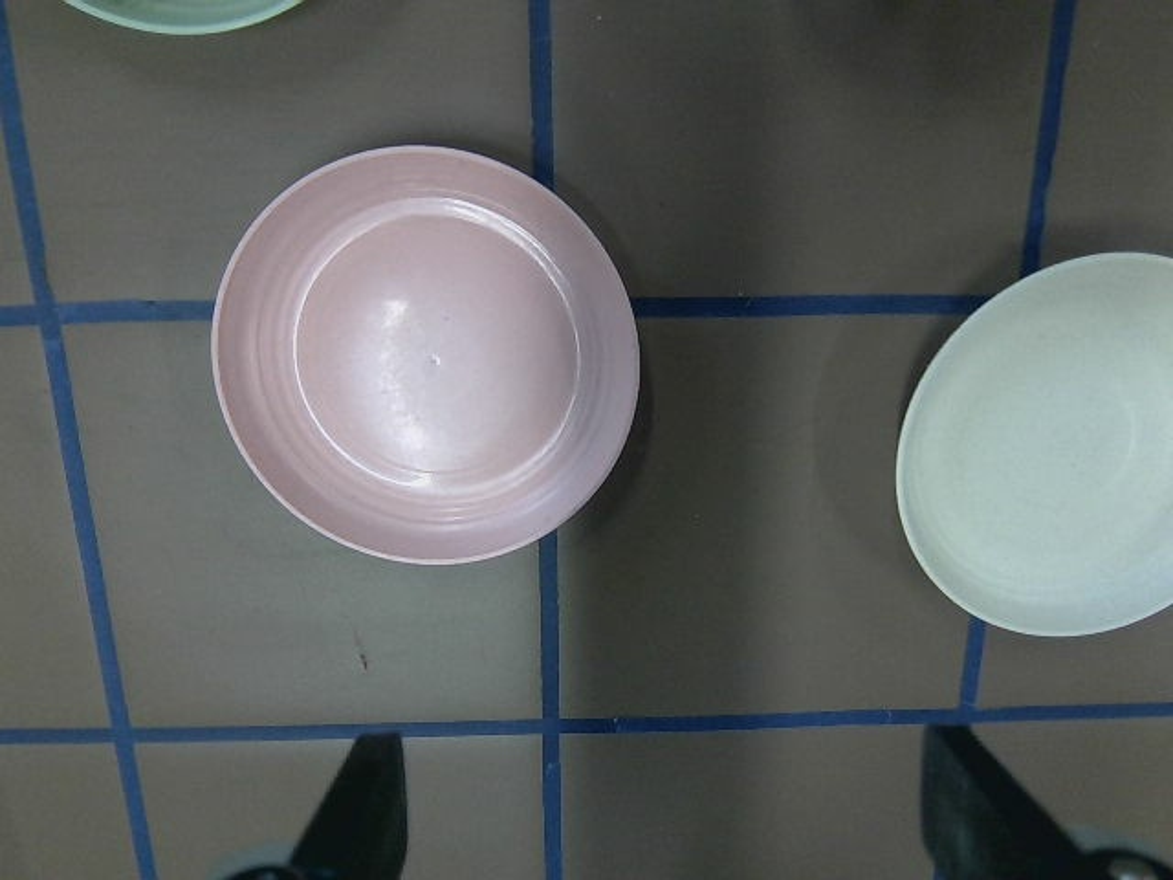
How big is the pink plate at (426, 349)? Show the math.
Actual span ≈ 20.6 cm
Opposite edges: (213, 354), (636, 354)
Span in the image = 636 - 213 = 423 px
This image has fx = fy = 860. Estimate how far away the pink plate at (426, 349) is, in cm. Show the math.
Depth = focal length × actual span / span in the image = 860 × 20.6 / 423 = 41.9 cm
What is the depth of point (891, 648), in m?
0.498
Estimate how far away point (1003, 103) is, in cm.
40.4
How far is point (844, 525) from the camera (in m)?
0.473
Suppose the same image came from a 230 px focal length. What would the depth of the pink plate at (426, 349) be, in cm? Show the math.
Depth = focal length × actual span / span in the image = 230 × 20.6 / 423 = 11.2 cm
